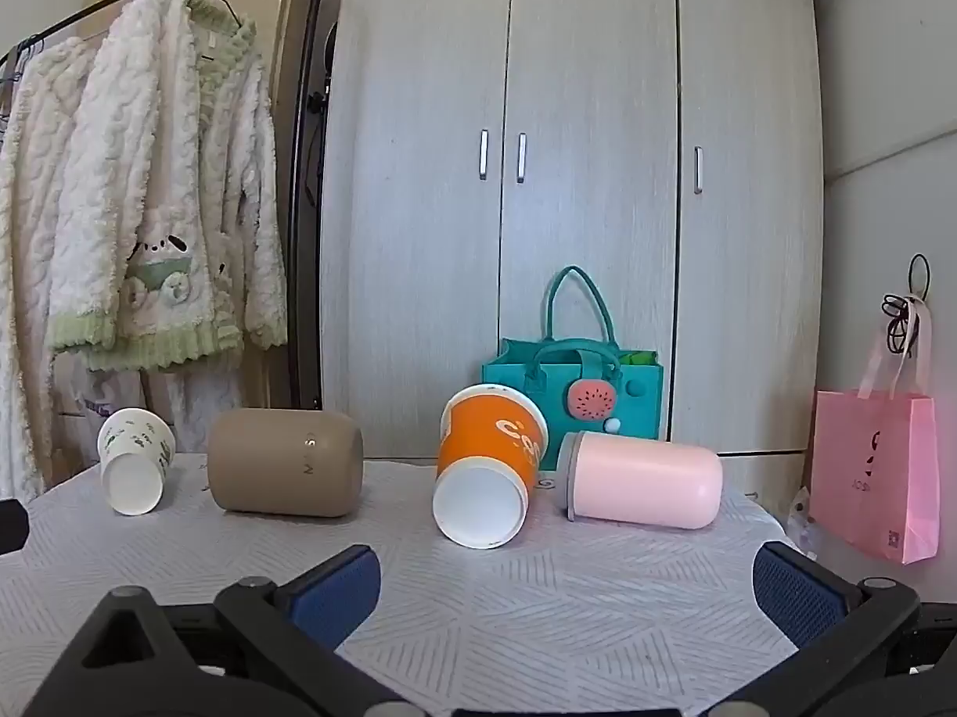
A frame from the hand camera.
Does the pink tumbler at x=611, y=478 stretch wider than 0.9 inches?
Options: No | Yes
Yes
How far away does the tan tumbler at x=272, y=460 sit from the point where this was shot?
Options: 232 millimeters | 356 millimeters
356 millimeters
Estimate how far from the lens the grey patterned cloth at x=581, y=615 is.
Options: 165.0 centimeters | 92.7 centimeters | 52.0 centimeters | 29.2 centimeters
29.2 centimeters
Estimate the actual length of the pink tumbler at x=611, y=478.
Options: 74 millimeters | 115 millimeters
115 millimeters
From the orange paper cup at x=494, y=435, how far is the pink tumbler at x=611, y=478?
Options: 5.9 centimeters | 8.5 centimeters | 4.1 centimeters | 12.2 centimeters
8.5 centimeters
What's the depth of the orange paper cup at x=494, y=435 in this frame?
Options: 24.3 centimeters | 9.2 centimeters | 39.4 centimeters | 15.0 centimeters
39.4 centimeters
